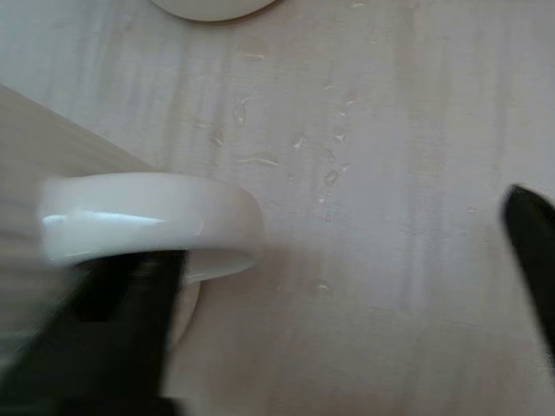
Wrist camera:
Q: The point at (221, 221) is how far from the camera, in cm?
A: approximately 9.3 cm
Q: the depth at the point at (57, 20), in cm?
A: approximately 20.9 cm
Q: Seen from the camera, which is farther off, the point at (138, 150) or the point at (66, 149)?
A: the point at (138, 150)
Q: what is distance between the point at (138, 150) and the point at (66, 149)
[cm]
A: approximately 8.9 cm
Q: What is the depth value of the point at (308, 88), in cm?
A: approximately 16.9 cm
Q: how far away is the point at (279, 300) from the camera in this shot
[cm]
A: approximately 15.7 cm
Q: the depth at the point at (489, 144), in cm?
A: approximately 14.6 cm
